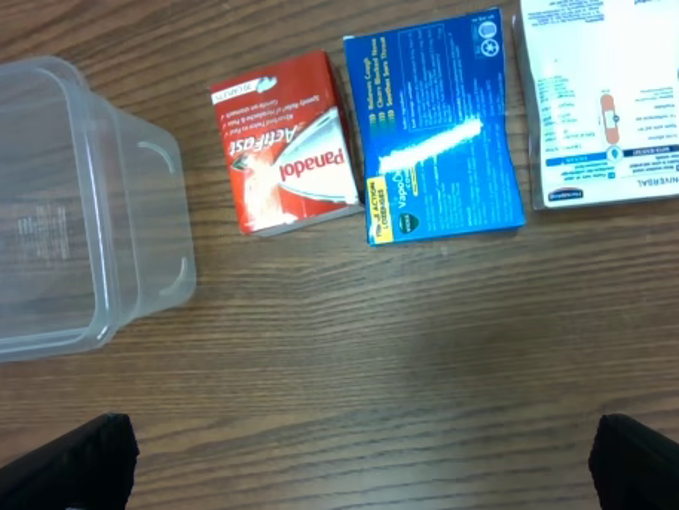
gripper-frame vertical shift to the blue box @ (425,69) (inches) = 2.4 up
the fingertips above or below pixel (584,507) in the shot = above
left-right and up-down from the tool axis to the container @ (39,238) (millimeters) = 222 left, 50 down
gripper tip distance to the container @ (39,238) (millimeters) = 328
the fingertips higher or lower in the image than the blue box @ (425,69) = lower
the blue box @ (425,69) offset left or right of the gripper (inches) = 1.3 right
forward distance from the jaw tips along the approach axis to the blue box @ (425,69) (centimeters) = 19.6
